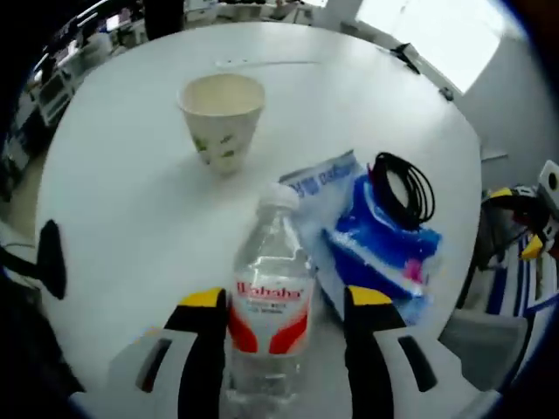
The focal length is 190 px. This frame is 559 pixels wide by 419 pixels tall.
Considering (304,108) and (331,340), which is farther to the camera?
(304,108)

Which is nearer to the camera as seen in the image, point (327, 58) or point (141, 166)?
point (141, 166)

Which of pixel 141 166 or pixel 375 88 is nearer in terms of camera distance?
pixel 141 166

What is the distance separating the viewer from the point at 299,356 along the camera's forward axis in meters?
0.122

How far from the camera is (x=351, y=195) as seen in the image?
15.1cm

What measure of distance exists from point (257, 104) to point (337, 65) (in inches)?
16.86

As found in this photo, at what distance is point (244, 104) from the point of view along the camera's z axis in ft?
0.442

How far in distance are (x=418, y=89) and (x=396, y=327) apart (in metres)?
0.953

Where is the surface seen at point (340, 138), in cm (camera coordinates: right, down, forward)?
(7.4, -9.6, 23.3)

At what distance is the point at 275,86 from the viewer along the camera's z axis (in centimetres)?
25.9

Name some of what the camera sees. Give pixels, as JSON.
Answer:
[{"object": "water bottle", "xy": [271, 313]}]

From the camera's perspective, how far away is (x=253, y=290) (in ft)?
0.301

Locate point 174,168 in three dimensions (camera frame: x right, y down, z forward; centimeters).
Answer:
(-11.7, -4.2, 16.7)

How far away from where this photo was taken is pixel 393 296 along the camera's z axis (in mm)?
141

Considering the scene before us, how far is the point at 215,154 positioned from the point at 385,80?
0.599m

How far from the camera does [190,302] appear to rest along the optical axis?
3.25 inches

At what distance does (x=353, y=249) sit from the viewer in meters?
0.144

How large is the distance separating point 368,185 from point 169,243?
0.182 metres
